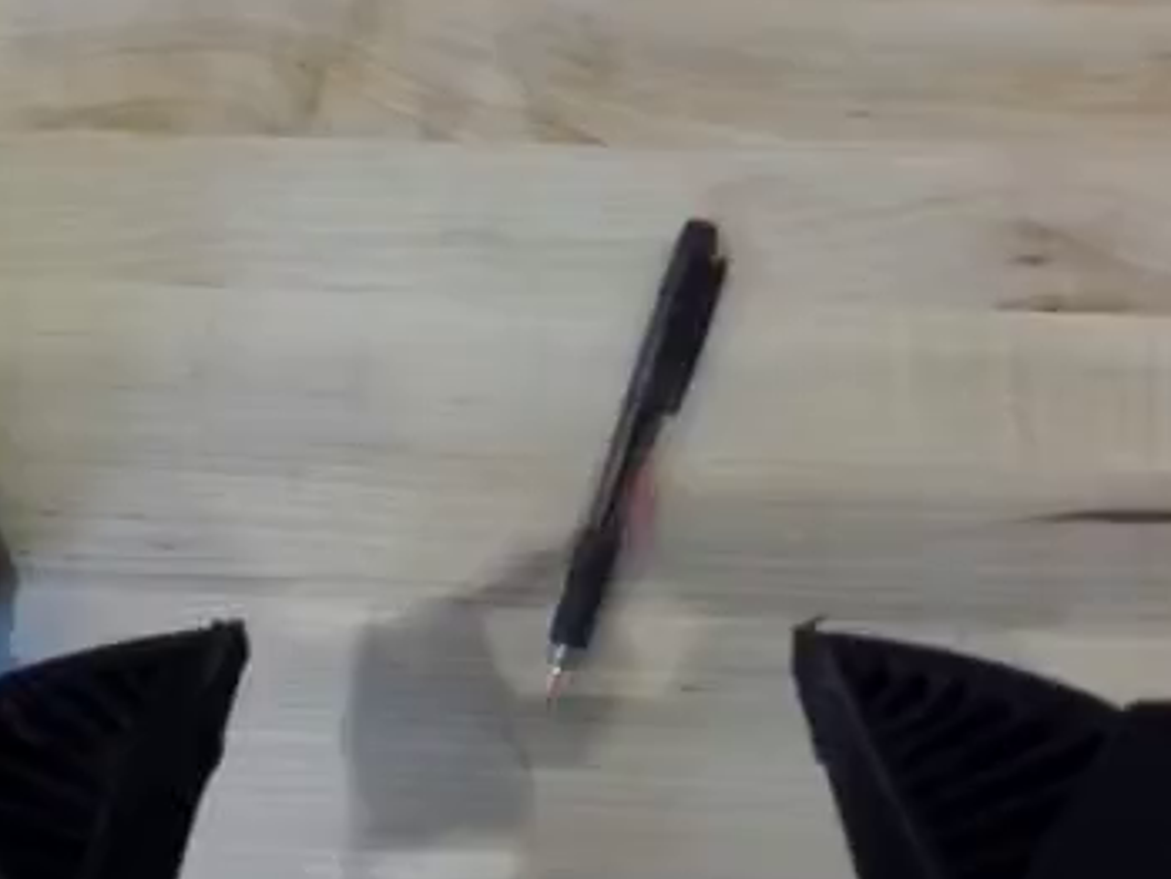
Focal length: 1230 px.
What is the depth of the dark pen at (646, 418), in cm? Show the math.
Real size ~ 14.2 cm
Edges: (555, 694), (711, 226)
Size in pixels = sqrt((711 - 555)**2 + (694 - 226)**2) = 493 px
Distance = focal length * real size / size in pixels = 1230 * 14.2 / 493 = 35.4 cm
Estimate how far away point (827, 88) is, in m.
0.364
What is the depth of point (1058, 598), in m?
0.355
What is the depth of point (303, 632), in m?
0.360
